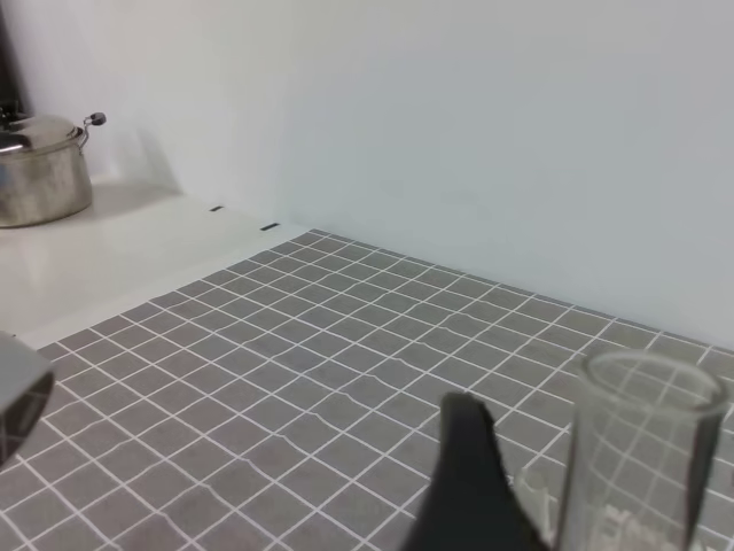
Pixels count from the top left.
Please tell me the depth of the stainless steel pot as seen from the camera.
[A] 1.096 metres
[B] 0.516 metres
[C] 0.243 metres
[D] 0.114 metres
[A]
